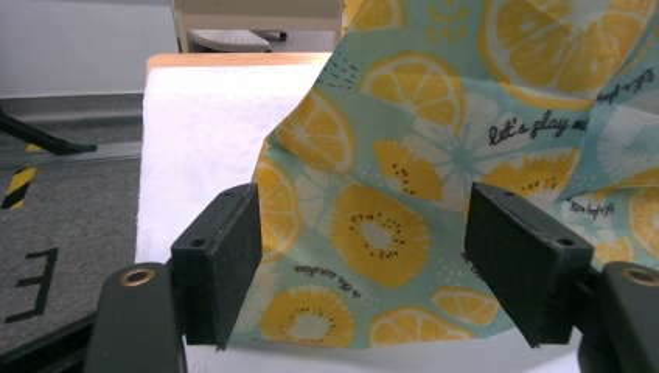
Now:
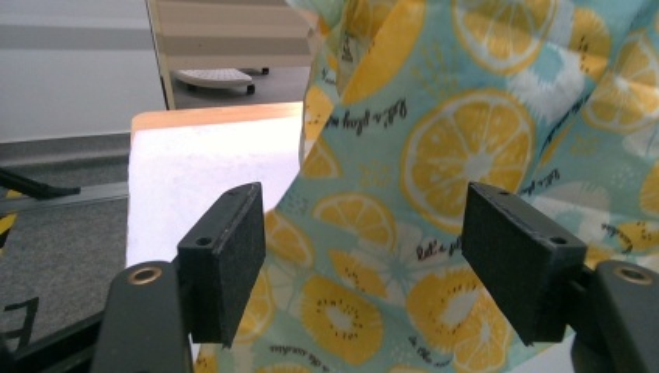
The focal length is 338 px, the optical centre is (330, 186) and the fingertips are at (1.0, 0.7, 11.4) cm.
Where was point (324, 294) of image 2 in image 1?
[359, 208]
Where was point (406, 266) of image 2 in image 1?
[473, 153]
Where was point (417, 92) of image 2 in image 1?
out of view
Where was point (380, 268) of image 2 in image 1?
[438, 158]
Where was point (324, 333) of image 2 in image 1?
[356, 253]
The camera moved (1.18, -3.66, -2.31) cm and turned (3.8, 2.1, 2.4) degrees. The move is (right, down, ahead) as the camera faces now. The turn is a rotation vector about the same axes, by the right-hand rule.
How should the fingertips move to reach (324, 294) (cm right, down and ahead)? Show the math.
In image 1: (359, 208)
Lens distortion: small
Without the rotation = (359, 208) rotated by (-3.8, -2.1, -2.4) degrees = (348, 230)
Shift in y = 230 - 294 = -64 px
Pixels from centre = 230 - 186 = 44 px
Depth = (focal length * move down - pixels from centre * move ahead) / shift = (338 * (-3.66) - 44 * (-2.31)) / (-64) = (-1237.08 - (-101.64)) / (-64) = -1135.44 / (-64) = 17.7 cm
Right of the camera = (x - centre x) * depth / focal length = (324 - 330) * 17.7 / 338 = -0.3 cm
Down from the camera = (y - centre y) * depth / focal length = (294 - 186) * 17.7 / 338 = 5.7 cm
From the fingertips = (right, down, depth) - fingertips = (-0.3, 5.7, 17.7) - (1.0, 0.7, 11.4) = (-1.3, 5.0, 6.3) cm
Between the fingers? no
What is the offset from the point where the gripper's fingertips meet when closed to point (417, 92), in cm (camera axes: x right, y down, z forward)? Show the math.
In image 1: out of view, so can't triangulate
Depth by eye: about 13.1 cm
Right of the camera = (x - centre x) * depth / focal length = (417 - 330) * 13.1 / 338 = 3.4 cm
Down from the camera = (y - centre y) * depth / focal length = (92 - 186) * 13.1 / 338 = -3.6 cm
From the fingertips = (right, down, depth) - fingertips = (3.4, -3.6, 13.1) - (1.0, 0.7, 11.4) = (2.4, -4.3, 1.7) cm
Between the fingers? no
